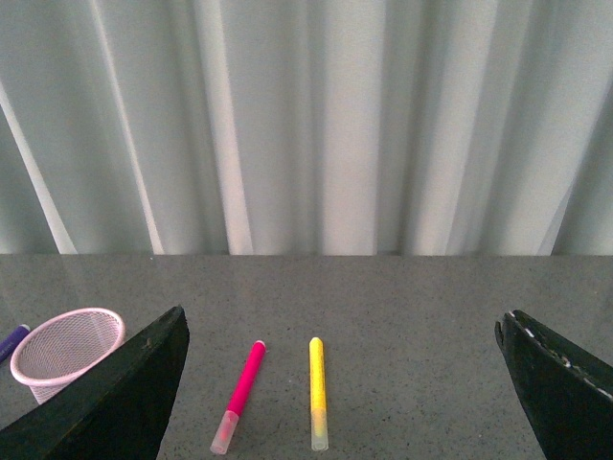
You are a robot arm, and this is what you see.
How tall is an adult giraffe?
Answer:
An adult giraffe usually stands about 4.3 to 5.5 metres tall.
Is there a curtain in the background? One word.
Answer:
Yes
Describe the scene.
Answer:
Several marker-like sticks and a pale pink basket lie on a dark grey surface, with a light grey curtain hanging behind. Two dark gripper fingers reach in from the lower left and right edges.
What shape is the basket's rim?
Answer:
Round
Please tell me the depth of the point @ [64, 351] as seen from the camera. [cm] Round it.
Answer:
37 cm
